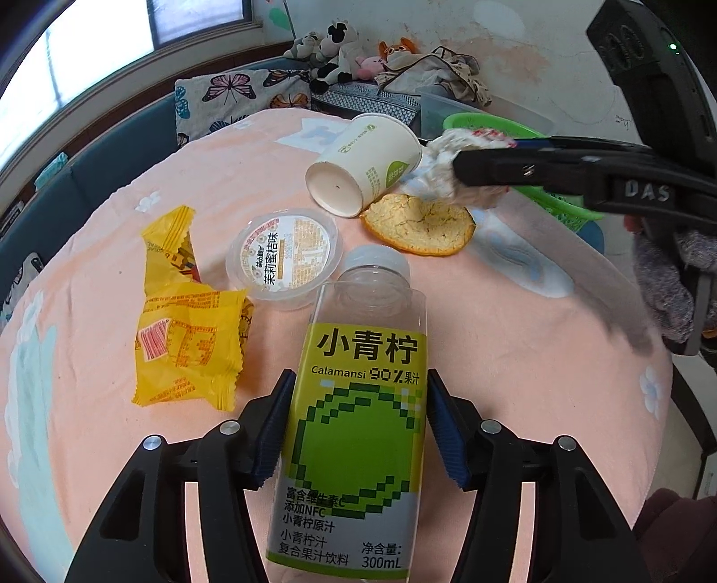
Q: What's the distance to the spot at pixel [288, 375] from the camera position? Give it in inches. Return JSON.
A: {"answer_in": 4.2}
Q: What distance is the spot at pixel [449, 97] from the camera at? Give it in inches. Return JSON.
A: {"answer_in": 29.1}
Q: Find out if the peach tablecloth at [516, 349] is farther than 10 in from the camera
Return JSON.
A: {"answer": false}
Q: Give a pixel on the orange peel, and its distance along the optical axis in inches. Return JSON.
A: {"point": [419, 224], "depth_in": 7.8}
